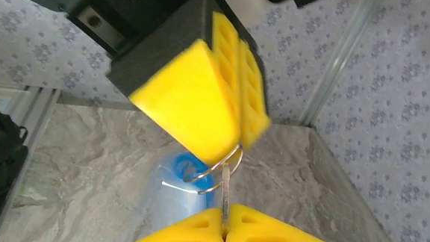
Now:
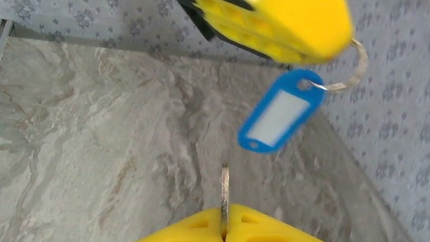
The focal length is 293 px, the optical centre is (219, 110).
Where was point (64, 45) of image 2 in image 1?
[100, 109]
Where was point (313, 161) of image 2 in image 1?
[330, 223]
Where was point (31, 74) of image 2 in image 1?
[70, 136]
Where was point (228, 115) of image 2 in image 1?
[243, 174]
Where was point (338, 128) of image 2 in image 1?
[360, 188]
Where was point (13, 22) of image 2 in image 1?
[61, 91]
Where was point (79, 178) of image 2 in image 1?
[99, 233]
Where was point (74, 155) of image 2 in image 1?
[97, 212]
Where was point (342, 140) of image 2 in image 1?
[364, 200]
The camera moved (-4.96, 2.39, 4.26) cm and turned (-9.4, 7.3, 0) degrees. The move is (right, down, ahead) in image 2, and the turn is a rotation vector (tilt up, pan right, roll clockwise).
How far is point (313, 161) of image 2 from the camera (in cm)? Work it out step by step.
In image 1: (330, 223)
Lens distortion: small
Corrected for the turn = (330, 223) rotated by (9.4, -7.3, 0) degrees = (285, 167)
Shift in x = 285 - 313 = -28 px
Pixels from centre = 285 - 219 = 66 px
Depth = (focal length · move right - pixels from centre · move ahead) / shift = (293 · (-4.96) - 66 · 4.26) / (-28) = (-1453.28 - 281.16) / (-28) = -1734.44 / (-28) = 61.9 cm
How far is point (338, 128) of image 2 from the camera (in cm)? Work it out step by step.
In image 1: (360, 188)
Lens distortion: small
Corrected for the turn = (360, 188) rotated by (9.4, -7.3, 0) degrees = (313, 136)
Shift in x = 313 - 338 = -25 px
Pixels from centre = 313 - 219 = 94 px
Depth = (focal length · move right - pixels from centre · move ahead) / shift = (293 · (-4.96) - 94 · 4.26) / (-25) = (-1453.28 - 400.44) / (-25) = -1853.72 / (-25) = 74.1 cm
